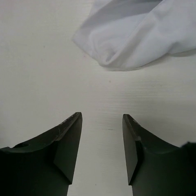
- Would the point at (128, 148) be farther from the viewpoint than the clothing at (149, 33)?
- nope
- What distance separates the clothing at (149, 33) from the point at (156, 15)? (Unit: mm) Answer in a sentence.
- The actual distance between the clothing at (149, 33) and the point at (156, 15) is close to 25 mm.
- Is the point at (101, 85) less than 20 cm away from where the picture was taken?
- nope
